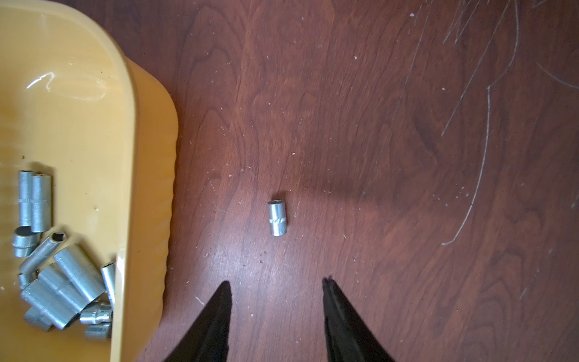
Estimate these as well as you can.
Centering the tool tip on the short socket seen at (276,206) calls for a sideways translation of 0.5 cm left.
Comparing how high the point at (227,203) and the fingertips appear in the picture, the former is higher.
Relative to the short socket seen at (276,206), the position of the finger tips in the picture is lower.
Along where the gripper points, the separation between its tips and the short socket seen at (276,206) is 6.6 cm.
